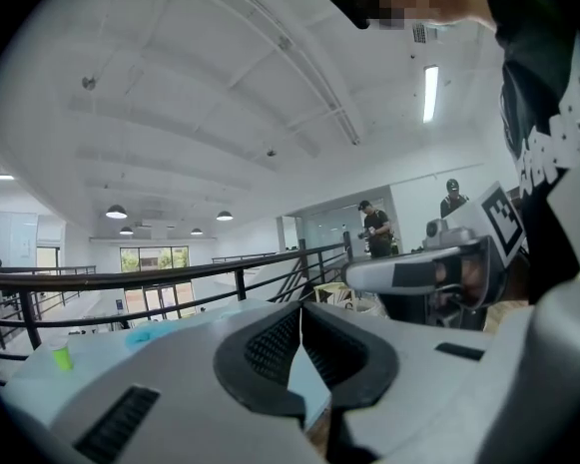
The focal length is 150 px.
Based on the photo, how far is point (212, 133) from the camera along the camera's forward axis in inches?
120.29

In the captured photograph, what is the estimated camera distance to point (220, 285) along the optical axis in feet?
23.643

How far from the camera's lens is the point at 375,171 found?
3.275m

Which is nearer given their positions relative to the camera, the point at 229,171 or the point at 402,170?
the point at 402,170

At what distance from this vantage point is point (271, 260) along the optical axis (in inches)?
59.69

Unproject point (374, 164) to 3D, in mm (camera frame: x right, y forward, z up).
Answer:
(2120, 3265, 1708)

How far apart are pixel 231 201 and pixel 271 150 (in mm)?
4557

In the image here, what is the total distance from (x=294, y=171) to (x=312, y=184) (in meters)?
0.826

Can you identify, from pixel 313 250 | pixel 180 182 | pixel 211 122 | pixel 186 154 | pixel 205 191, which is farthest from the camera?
pixel 205 191

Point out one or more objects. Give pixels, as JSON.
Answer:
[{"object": "green-and-white roll", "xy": [60, 354]}]

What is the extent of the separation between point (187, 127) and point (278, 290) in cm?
453.2

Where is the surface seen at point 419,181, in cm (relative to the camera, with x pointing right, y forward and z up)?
(299.4, 270.3, 117.0)

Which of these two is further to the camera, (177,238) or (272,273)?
(177,238)

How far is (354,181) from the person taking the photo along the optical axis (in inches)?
142.85

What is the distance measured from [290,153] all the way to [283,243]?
121.38 inches

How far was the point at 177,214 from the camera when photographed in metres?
6.248

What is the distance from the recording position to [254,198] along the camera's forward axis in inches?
231.35

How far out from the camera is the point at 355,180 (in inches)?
142.04
